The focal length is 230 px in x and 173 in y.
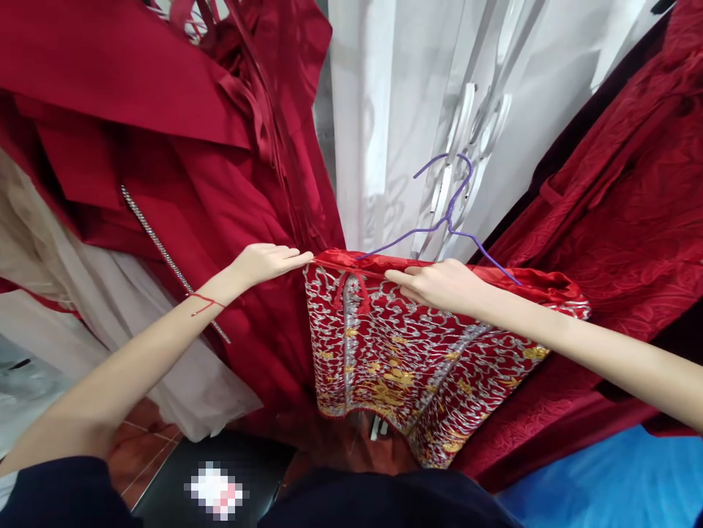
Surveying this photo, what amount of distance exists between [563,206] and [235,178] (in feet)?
1.50

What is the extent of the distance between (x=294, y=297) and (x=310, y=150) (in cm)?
43.3

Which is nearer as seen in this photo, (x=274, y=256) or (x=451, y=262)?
(x=451, y=262)

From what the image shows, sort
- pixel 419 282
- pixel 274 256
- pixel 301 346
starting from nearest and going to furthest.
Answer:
pixel 419 282, pixel 274 256, pixel 301 346

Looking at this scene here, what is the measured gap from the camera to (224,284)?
1.078 ft

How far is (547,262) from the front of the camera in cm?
34.5

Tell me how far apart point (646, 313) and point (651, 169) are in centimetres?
20.3

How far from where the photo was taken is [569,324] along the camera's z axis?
0.696 feet

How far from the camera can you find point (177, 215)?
385 millimetres

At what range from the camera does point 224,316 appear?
0.56m

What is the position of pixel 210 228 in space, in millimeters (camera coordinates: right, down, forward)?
(-243, -82, 409)

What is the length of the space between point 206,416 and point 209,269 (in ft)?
2.17

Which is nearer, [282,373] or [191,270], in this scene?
[191,270]

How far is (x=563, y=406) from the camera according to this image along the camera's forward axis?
341 millimetres

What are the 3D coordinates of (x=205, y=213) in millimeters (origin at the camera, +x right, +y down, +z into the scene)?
(-239, -109, 390)

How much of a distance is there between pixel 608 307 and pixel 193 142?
1.920ft

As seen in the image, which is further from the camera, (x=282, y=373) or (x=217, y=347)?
(x=282, y=373)

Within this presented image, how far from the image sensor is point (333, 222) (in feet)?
1.93

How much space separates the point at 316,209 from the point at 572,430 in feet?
2.34

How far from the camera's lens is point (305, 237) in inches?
20.46

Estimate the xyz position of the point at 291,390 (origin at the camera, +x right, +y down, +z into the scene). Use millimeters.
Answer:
(-212, 596, 827)

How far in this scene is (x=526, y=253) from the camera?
1.093 ft

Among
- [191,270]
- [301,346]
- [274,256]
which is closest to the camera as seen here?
[274,256]
